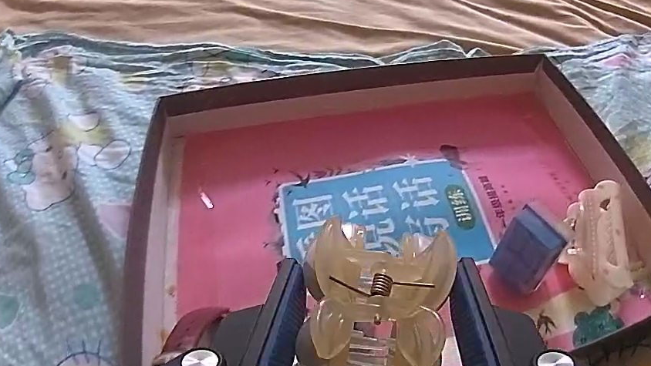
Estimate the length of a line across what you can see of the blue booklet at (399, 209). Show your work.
Actual size ≈ 12.7 cm
Edges: (278, 209), (480, 209)
Size in pixels = 480 - 278 = 202 px
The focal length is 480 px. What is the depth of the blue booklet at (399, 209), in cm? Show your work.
Distance from the camera = focal length * actual size / size in pixels = 480 * 12.7 / 202 = 30.2 cm
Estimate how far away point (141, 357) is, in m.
0.20
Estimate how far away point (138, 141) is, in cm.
33.1
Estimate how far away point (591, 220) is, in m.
0.25
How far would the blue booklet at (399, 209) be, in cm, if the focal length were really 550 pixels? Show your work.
Distance from the camera = focal length * actual size / size in pixels = 550 * 12.7 / 202 = 34.6 cm
